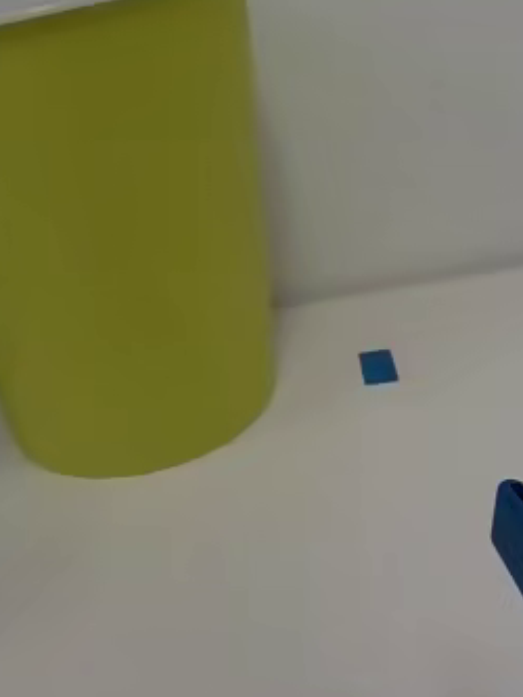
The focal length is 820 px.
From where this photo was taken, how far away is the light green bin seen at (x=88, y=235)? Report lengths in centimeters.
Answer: 35.2
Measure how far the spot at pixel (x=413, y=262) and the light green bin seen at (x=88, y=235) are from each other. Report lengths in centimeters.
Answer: 28.3
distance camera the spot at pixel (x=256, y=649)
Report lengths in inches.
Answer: 12.3
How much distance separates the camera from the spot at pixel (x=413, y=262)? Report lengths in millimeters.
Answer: 571
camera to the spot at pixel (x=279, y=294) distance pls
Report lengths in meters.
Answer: 0.576
